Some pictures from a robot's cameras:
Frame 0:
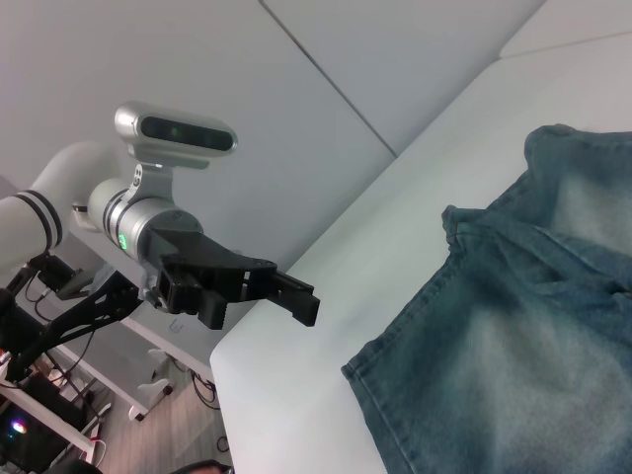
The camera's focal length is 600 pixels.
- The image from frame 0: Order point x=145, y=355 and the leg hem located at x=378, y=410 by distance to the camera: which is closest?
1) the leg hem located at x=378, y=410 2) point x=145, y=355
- 1
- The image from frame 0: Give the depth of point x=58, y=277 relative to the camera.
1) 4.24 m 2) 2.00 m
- 2
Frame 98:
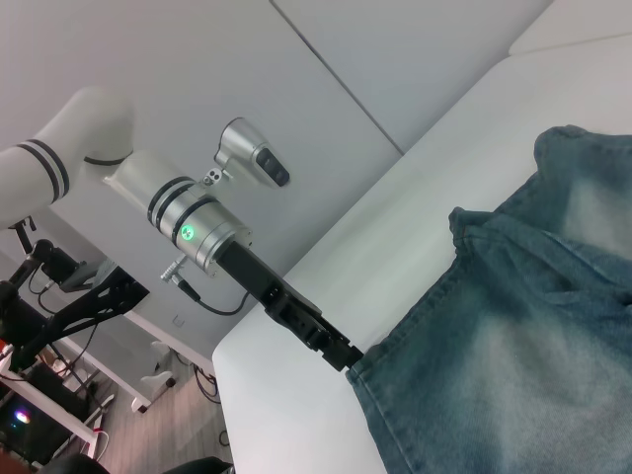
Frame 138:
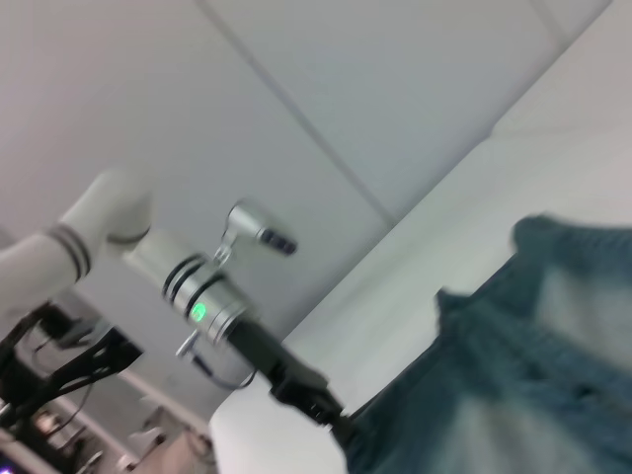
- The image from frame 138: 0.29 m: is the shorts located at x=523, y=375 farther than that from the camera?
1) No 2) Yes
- 2
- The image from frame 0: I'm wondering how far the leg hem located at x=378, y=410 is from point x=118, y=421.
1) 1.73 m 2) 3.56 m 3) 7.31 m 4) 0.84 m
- 2
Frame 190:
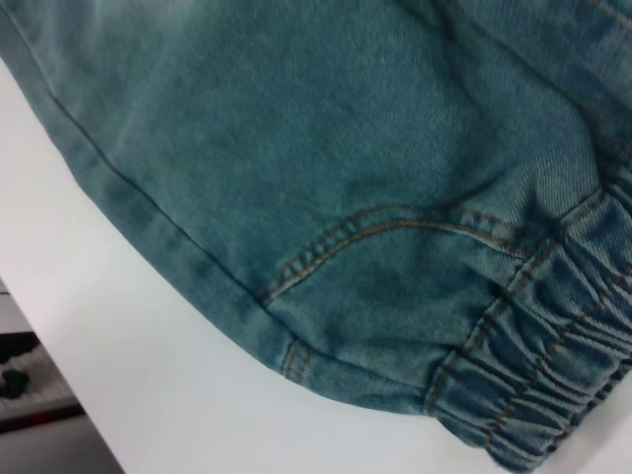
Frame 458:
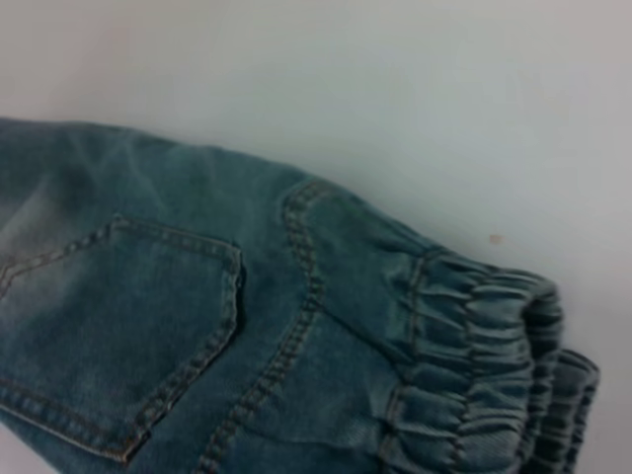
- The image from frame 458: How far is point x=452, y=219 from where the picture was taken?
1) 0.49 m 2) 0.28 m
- 2
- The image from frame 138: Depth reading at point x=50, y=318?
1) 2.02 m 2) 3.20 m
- 1
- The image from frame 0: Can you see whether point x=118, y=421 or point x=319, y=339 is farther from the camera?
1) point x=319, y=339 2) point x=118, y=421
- 2
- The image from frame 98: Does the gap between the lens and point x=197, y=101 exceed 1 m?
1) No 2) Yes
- 1
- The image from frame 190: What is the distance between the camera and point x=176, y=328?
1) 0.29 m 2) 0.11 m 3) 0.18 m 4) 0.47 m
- 1
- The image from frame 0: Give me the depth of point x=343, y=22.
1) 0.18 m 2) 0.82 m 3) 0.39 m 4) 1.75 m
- 2
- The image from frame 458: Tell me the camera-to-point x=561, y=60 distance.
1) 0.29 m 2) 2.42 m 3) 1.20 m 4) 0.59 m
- 1
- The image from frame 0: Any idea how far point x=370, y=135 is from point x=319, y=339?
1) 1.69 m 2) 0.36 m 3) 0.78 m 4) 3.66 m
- 2
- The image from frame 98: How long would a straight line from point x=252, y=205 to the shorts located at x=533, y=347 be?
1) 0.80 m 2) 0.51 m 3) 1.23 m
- 2
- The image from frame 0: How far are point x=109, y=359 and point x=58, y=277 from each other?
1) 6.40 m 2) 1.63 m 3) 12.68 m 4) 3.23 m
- 2
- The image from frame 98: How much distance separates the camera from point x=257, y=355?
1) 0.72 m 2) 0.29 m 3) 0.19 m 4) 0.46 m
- 1
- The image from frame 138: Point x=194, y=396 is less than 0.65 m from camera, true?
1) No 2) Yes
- 1
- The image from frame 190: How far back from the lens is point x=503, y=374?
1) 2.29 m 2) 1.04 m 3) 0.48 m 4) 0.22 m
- 4
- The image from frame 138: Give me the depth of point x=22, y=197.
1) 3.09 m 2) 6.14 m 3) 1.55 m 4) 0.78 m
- 4
